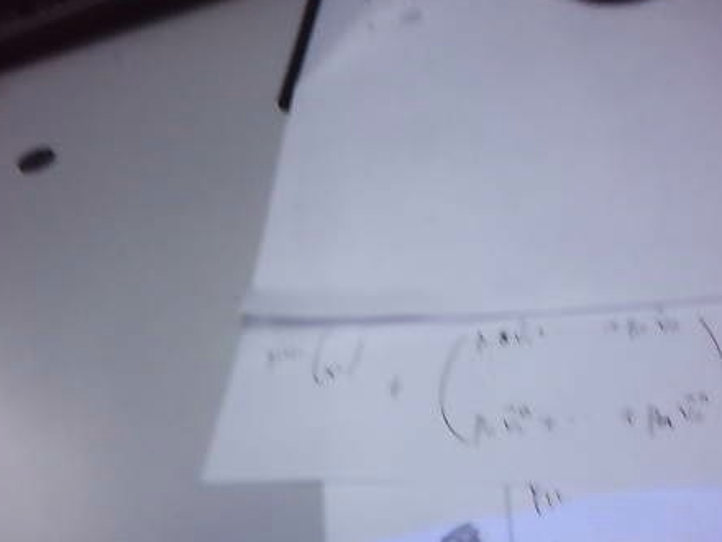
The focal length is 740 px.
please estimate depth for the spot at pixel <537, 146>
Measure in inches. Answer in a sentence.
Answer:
The spot at pixel <537, 146> lies at roughly 12.6 in from the camera.
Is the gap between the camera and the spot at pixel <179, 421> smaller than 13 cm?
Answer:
Nope
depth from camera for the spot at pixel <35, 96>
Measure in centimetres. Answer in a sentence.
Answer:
The camera sees the spot at pixel <35, 96> at a depth of 43.2 cm.
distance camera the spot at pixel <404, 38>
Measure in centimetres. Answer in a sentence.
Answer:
The range from the camera to the spot at pixel <404, 38> is 39.9 cm.
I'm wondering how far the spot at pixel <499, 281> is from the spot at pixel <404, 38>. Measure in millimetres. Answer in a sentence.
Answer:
The spot at pixel <404, 38> and the spot at pixel <499, 281> are 183 mm apart.
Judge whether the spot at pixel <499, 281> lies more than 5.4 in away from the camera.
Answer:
Yep
